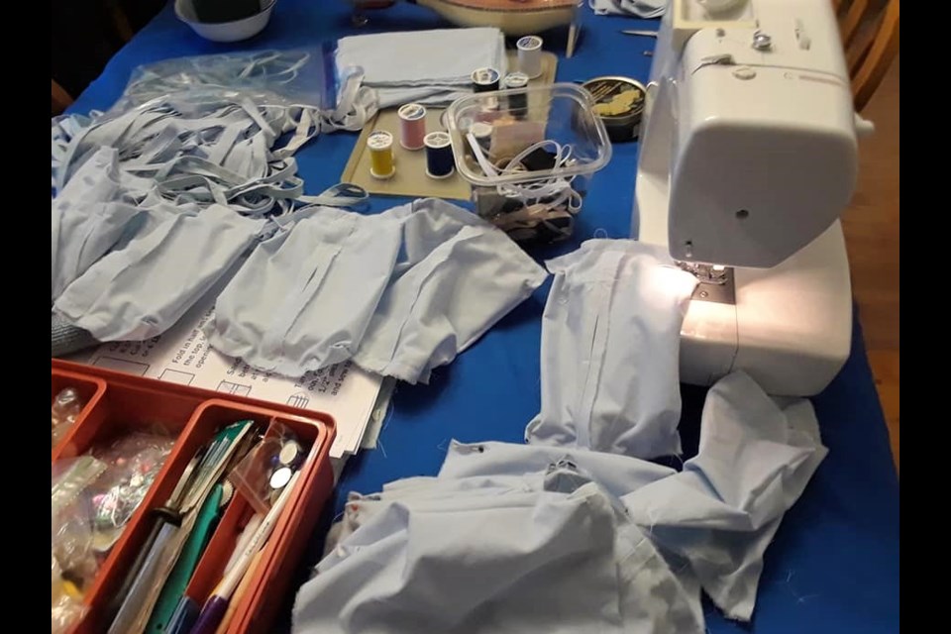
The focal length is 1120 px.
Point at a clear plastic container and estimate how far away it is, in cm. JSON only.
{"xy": [543, 170], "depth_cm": 98.2}
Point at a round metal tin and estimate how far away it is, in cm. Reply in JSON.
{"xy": [618, 105], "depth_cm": 111.5}
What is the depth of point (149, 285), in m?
0.94
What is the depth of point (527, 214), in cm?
99.5
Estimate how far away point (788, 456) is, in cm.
82.0
